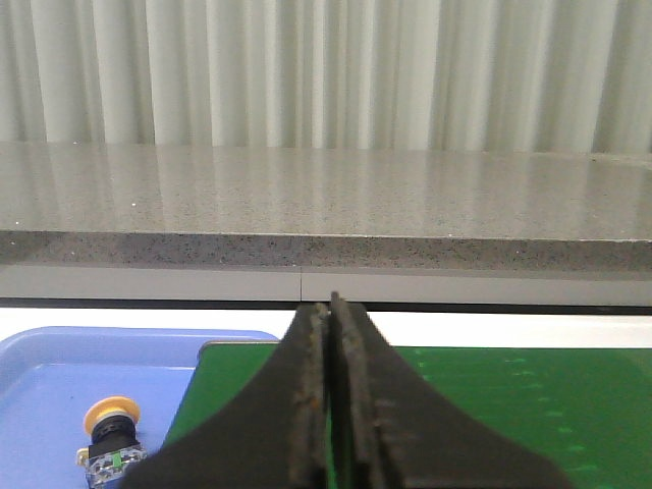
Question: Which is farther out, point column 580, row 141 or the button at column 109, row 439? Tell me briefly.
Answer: point column 580, row 141

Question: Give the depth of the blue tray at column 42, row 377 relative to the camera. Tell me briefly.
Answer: About 45.4 cm from the camera.

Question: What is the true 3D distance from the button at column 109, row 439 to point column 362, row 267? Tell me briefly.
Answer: Best guess: 31.4 cm.

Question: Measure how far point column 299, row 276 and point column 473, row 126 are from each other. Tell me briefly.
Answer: Around 63.8 cm.

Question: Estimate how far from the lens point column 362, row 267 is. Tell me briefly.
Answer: It's roughly 57.4 cm from the lens.

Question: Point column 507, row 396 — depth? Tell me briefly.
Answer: It's 34.1 cm away.

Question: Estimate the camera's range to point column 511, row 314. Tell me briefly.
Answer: About 58.7 cm from the camera.

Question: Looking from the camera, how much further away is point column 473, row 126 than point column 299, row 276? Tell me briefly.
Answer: 47.1 cm farther.

